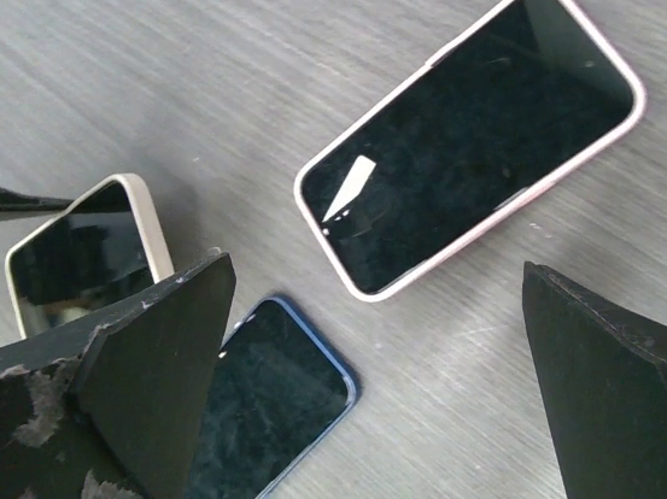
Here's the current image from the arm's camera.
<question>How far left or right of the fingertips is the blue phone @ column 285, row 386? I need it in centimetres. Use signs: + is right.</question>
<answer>-4.8</answer>
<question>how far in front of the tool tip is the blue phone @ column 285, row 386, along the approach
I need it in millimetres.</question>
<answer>18</answer>
